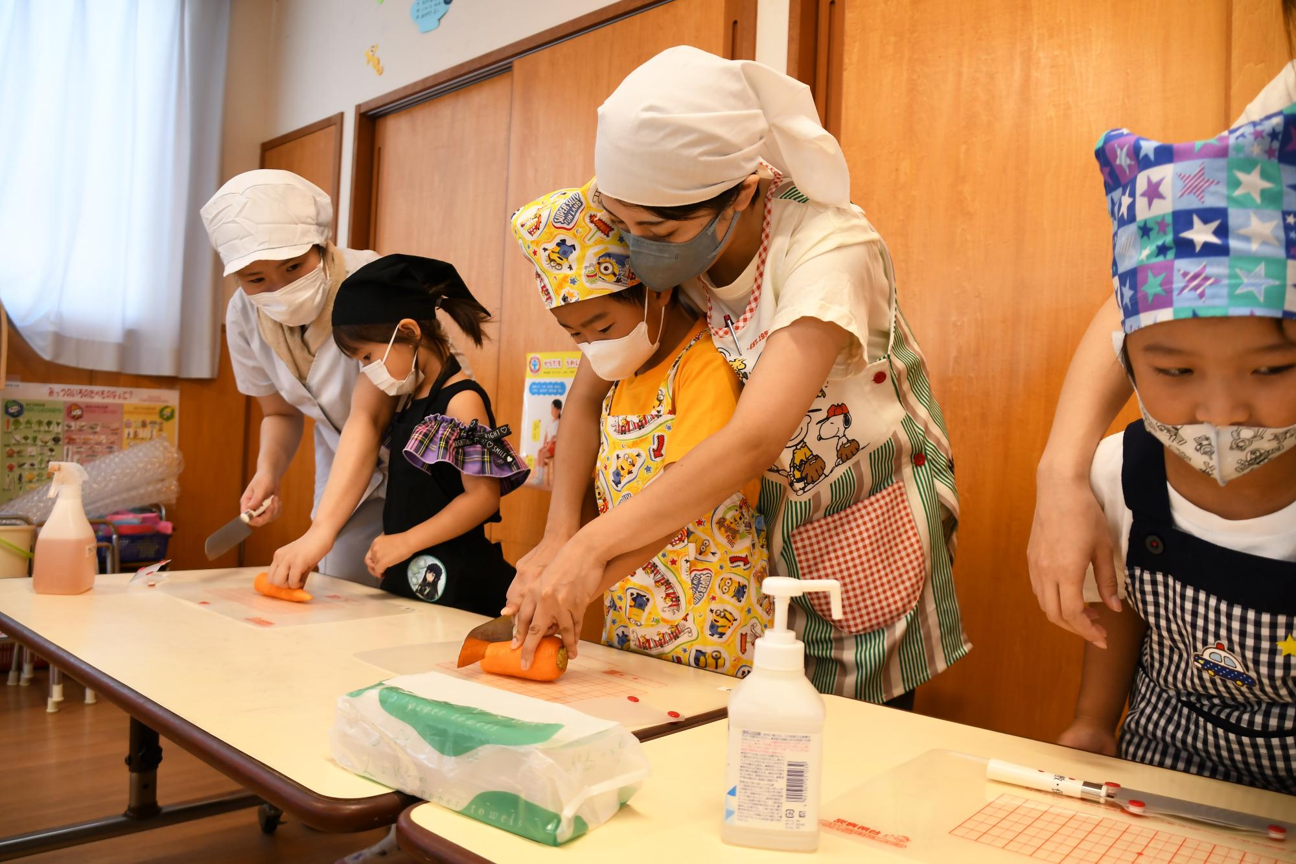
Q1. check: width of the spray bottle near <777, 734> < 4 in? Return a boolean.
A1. True

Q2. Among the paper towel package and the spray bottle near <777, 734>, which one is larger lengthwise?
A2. paper towel package

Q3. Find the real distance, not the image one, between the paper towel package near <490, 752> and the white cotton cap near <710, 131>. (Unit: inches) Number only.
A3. 28.6

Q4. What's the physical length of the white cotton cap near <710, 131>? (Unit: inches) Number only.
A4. 10.4

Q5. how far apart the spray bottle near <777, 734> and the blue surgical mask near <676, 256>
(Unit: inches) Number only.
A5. 26.8

